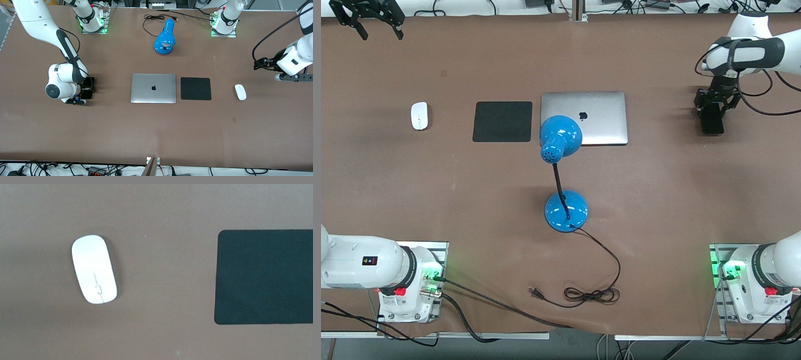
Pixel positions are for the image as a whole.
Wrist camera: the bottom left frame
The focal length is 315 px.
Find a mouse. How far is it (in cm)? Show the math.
Position in the image: (94, 270)
Opposite edges: (85, 236), (102, 303)
Apparent span = √((102 − 85)² + (303 − 236)²) = 69 px
Real span ≈ 11.2 cm
Distance = focal length × real span / apparent span = 315 × 11.2 / 69 = 51.1 cm
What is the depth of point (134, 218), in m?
0.498
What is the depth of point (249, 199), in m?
0.491
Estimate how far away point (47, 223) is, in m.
0.499
